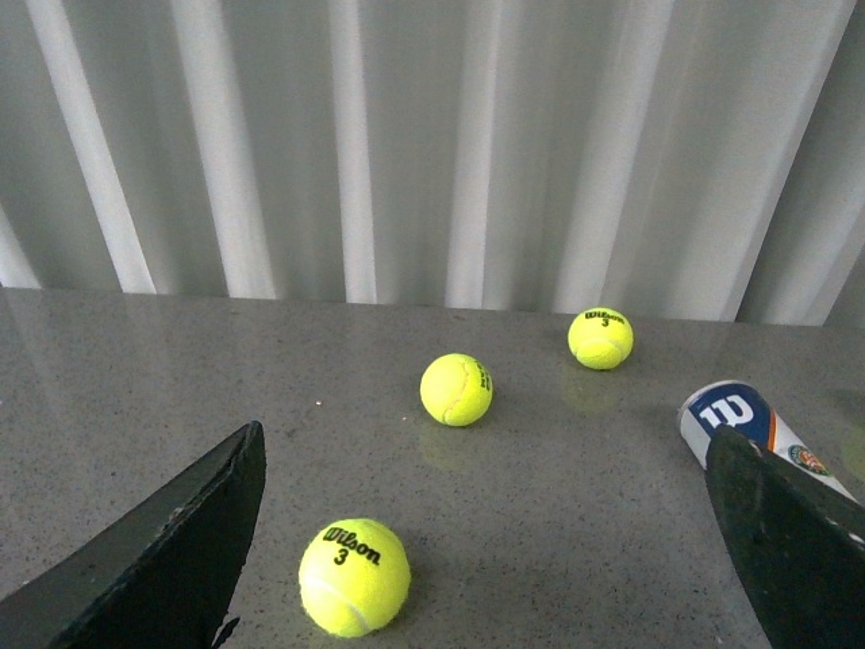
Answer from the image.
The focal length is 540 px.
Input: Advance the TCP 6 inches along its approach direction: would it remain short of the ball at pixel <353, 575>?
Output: nope
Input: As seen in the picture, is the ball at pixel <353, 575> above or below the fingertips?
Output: In the picture, the ball at pixel <353, 575> is below the fingertips.
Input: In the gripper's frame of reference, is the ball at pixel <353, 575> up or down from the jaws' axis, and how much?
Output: The gripper's vertical error to the ball at pixel <353, 575>, expressed in its own frame, is 20.6 centimetres down.
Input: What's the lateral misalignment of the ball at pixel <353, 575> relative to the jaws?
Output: For the ball at pixel <353, 575>: 5.4 centimetres to the left.
